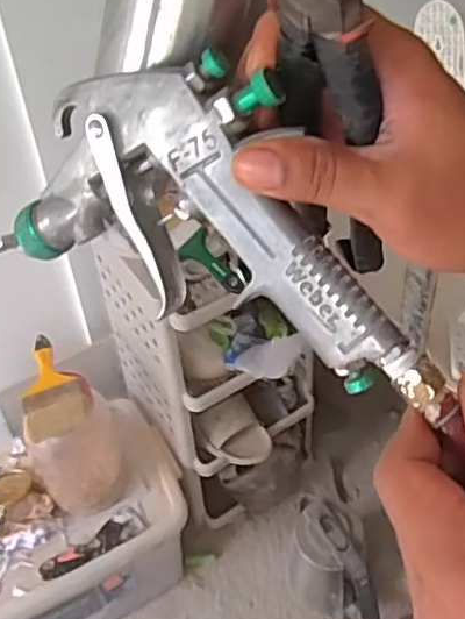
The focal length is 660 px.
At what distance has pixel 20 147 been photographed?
1190 millimetres

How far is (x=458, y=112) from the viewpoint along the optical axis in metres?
0.222

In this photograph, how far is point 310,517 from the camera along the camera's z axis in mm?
1283

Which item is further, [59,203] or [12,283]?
[12,283]

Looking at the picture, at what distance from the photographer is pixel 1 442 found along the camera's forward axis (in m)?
1.488

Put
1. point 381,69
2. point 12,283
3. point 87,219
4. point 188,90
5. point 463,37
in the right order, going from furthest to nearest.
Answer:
point 12,283
point 463,37
point 87,219
point 188,90
point 381,69

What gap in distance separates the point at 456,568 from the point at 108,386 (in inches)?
51.04

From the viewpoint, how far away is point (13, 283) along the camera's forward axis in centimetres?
133.6

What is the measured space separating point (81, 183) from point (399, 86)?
0.456ft

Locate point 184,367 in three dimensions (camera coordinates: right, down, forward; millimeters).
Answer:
(-86, 100, 1219)

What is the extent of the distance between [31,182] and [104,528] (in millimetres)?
657

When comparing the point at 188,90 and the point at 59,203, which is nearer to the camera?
the point at 188,90

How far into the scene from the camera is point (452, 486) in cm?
22.3

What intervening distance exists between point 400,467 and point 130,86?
0.573 ft

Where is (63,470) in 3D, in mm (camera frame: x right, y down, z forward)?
(-305, 287, 1258)

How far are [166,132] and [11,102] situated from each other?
988 millimetres

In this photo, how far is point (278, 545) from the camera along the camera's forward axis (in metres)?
1.497

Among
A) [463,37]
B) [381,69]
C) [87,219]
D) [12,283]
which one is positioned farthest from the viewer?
[12,283]

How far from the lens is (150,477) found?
135.1 cm

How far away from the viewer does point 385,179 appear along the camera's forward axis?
223 millimetres

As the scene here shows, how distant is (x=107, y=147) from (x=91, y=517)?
1153mm

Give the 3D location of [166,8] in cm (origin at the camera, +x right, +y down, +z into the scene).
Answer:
(-2.7, -12.4, 26.3)

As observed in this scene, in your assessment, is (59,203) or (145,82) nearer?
(145,82)
